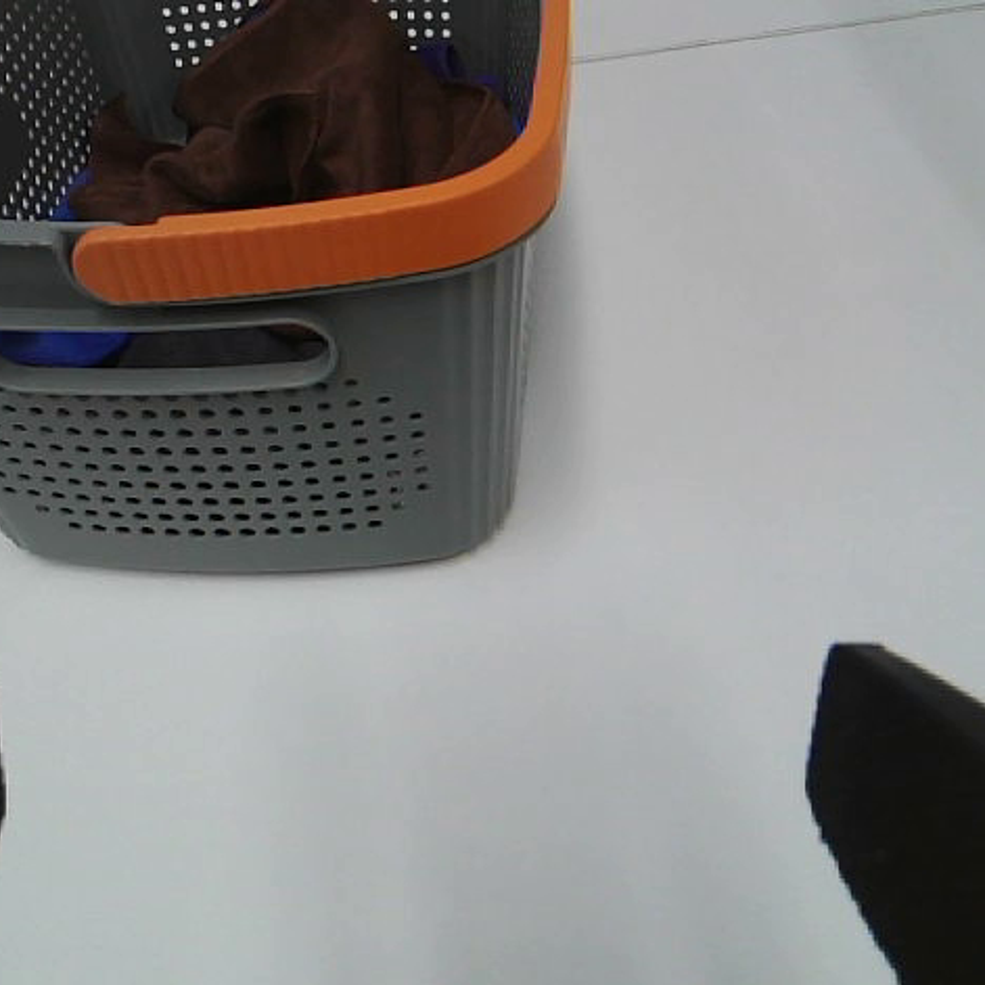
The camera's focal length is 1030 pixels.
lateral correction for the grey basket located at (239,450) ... 5.3 centimeters to the left.
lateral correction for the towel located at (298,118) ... 4.4 centimeters to the left.
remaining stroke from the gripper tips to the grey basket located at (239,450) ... 23.9 centimeters.
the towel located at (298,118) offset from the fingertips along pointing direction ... 43.1 centimeters.
